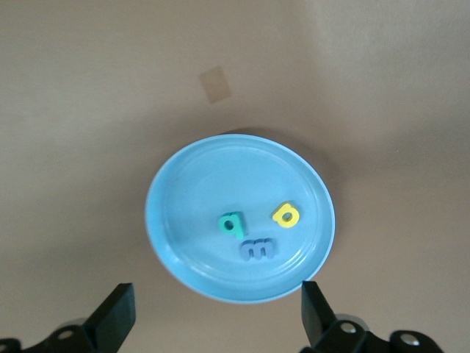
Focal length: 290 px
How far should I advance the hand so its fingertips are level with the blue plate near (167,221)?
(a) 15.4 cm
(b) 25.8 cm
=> (a) 15.4 cm
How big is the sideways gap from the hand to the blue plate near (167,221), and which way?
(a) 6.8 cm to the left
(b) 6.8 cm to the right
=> (a) 6.8 cm to the left
